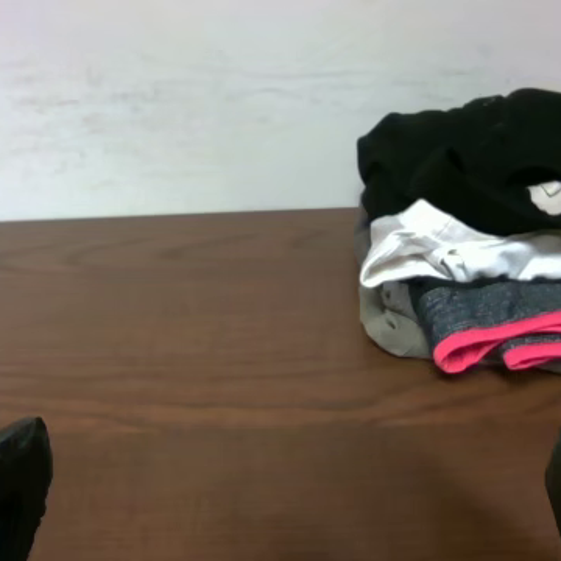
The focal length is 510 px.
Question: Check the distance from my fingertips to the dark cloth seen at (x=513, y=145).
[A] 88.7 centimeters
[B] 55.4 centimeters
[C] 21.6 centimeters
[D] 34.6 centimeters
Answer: D

